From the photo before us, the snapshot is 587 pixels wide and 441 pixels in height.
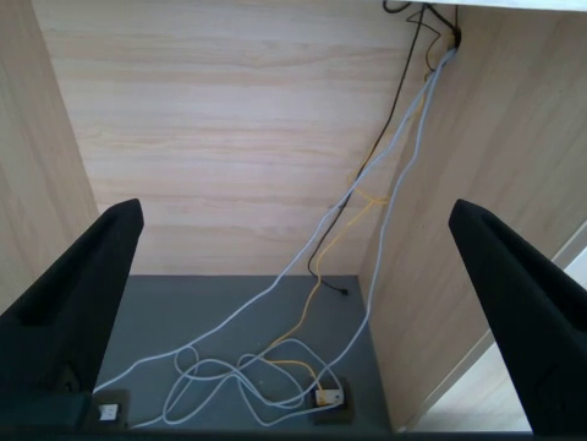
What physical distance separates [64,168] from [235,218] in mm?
420

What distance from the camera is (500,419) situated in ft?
2.915

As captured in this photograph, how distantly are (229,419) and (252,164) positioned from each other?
2.000 feet

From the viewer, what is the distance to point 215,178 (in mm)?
973

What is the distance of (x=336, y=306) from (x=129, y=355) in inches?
22.78

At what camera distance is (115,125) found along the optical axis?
33.59 inches

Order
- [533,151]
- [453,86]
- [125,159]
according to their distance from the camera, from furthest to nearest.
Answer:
[125,159], [453,86], [533,151]

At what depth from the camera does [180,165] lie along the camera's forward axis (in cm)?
94.1

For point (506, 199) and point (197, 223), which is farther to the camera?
point (197, 223)

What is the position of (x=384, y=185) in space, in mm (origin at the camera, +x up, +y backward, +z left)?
(82, -1026, -223)

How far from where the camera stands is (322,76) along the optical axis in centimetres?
82.4

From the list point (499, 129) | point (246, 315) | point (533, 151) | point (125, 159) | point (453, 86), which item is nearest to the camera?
point (533, 151)

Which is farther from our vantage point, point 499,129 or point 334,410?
point 334,410

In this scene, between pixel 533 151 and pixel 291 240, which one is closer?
pixel 533 151

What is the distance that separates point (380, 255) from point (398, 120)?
35.9cm

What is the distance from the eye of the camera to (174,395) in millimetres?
988

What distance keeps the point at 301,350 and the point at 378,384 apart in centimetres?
21.2

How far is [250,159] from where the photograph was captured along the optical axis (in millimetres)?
944

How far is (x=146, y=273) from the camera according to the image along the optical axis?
119.2cm

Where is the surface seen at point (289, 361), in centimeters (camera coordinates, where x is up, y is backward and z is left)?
(-37.3, -106.9, 1.1)

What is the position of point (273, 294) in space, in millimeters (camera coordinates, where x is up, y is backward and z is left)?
(-219, -1190, 59)

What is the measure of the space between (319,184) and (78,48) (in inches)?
22.81

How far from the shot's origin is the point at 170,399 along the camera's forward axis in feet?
3.211
